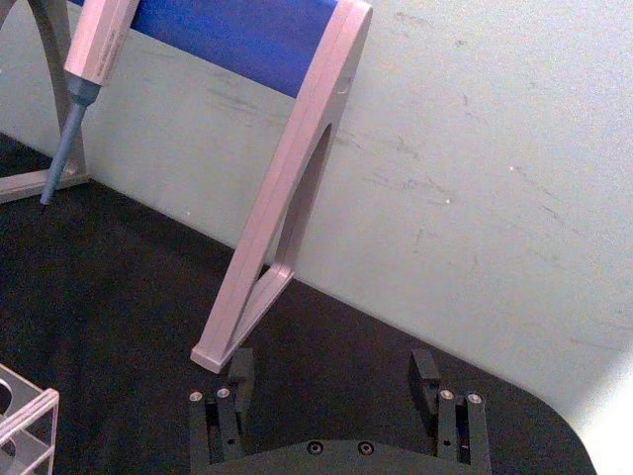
- depth at pixel [388, 291]: 0.433 metres
- lens-to-pixel [111, 304] distance: 0.324 metres
- closest between pixel [70, 133] and pixel [452, 252]: Pixel [70, 133]
